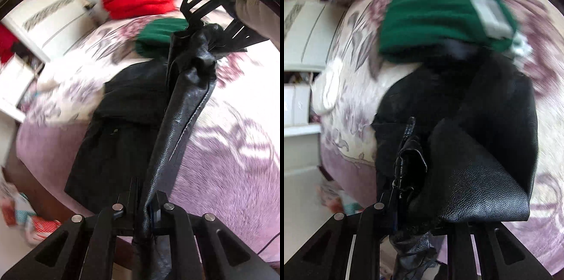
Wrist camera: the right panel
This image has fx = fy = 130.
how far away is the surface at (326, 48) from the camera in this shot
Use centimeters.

83.3cm.

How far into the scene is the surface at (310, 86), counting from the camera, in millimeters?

899mm.

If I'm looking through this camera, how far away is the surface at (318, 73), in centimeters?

92.5cm.

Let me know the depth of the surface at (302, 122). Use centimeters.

93.5cm.

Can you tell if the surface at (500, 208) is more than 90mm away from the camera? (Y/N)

N.

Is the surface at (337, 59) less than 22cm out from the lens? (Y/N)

N.

